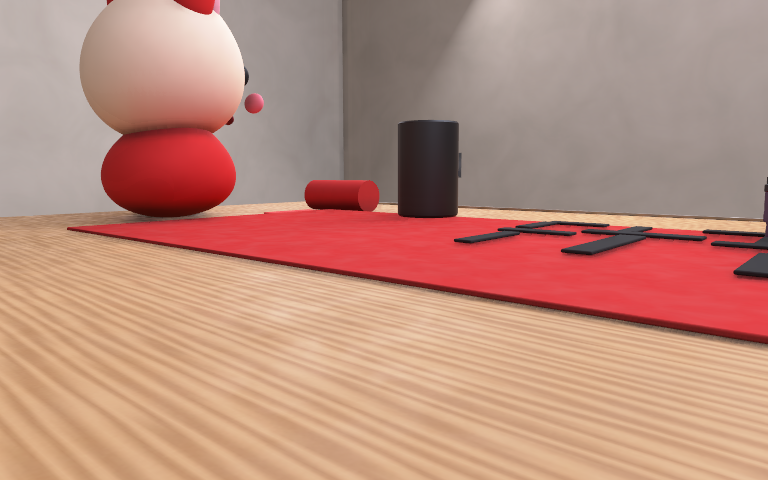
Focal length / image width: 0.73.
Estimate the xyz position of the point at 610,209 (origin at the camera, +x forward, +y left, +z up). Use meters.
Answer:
(3.181, -1.277, 0.172)

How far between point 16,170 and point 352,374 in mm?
3105

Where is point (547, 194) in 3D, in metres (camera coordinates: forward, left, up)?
(3.417, -0.990, 0.276)

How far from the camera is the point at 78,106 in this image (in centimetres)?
299.3

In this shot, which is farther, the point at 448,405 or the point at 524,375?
the point at 524,375

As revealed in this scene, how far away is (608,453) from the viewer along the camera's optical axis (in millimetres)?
222

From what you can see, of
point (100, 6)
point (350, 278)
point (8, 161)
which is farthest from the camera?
point (100, 6)

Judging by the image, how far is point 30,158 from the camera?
2.842m

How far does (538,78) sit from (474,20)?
0.614 metres

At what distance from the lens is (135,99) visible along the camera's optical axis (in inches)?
48.10

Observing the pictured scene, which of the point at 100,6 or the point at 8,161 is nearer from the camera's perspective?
the point at 8,161

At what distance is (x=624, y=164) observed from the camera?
3.109 m

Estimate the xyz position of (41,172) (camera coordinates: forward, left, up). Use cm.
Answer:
(288.4, 175.1, 34.5)

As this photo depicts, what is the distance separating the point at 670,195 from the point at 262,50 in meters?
2.712

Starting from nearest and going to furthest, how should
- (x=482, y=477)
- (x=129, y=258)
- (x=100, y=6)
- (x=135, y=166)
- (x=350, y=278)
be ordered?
(x=482, y=477) < (x=350, y=278) < (x=129, y=258) < (x=135, y=166) < (x=100, y=6)

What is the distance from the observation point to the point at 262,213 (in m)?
1.546

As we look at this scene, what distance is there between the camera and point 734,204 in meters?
2.786

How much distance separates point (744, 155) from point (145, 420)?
314.3 centimetres

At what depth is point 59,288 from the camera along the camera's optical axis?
0.542 meters

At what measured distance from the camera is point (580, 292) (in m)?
0.486

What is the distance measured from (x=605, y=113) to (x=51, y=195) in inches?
118.44

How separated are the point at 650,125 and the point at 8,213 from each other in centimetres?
331.6

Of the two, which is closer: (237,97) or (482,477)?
(482,477)
